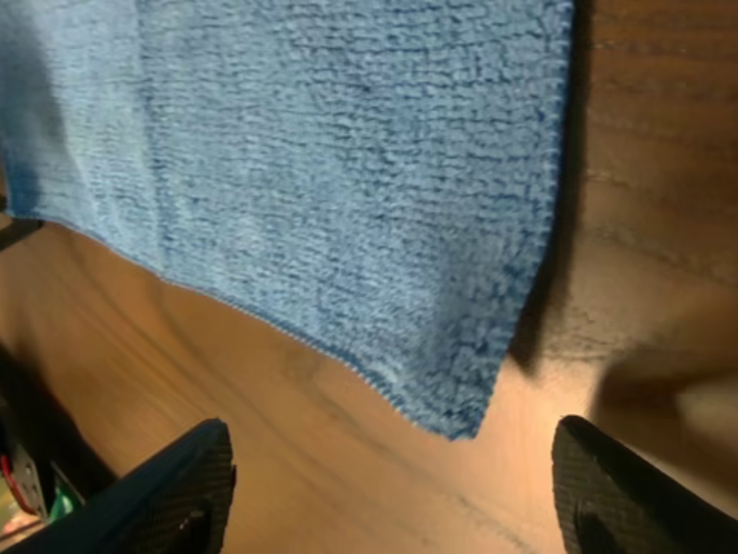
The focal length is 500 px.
Looking through the wrist camera, the vertical separation between the gripper's forward line and the cloth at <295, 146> is 4.7 cm up.
In the gripper's forward direction, the gap from the tips to the cloth measures 6.4 cm.
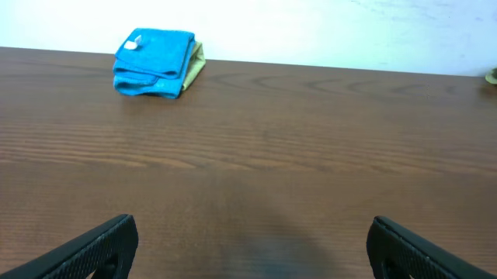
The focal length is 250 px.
In the gripper's forward direction, the gap from the tips to the cloth at <152, 65> measures 37.6 cm.
